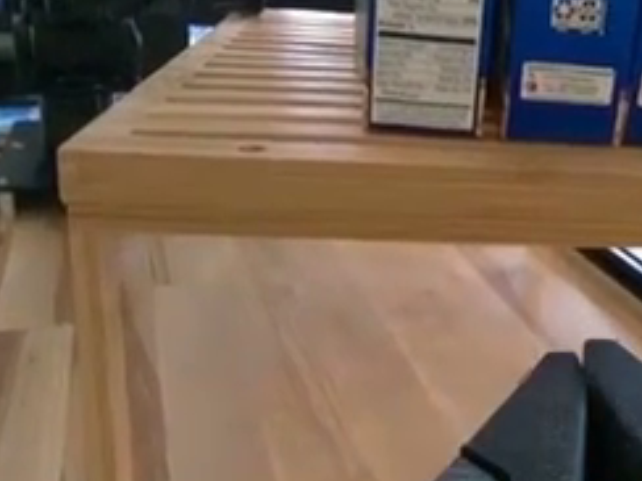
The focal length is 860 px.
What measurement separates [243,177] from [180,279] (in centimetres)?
33.1

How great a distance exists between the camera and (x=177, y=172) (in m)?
0.283

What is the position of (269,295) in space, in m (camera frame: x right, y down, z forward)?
(-0.031, 0.036, 0.582)

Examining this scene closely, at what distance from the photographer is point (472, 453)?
7.1cm

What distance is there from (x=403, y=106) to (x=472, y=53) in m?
0.031

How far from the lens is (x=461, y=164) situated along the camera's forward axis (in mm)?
280

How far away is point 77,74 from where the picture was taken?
0.712 metres

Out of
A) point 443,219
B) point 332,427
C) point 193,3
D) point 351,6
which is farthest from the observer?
point 351,6

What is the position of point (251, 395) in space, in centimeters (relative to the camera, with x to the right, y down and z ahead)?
(-3.4, 8.1, 46.7)

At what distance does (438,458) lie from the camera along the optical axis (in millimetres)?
410

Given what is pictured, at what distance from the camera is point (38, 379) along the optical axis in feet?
1.591

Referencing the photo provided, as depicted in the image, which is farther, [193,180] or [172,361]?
[172,361]

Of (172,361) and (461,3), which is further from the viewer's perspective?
(172,361)

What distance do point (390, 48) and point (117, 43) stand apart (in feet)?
1.486

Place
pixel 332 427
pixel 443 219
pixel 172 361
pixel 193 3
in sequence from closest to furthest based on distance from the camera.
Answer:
pixel 443 219 < pixel 332 427 < pixel 172 361 < pixel 193 3

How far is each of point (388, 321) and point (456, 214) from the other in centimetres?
26.8

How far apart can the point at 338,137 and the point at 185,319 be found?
27.2cm

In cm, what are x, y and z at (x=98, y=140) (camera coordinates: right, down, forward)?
(-6.9, -3.2, 29.4)

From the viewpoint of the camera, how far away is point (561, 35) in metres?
0.287

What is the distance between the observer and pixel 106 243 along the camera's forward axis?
0.296 meters

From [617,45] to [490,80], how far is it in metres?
0.049

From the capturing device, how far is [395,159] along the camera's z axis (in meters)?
0.285

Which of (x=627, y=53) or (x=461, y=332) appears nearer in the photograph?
(x=627, y=53)
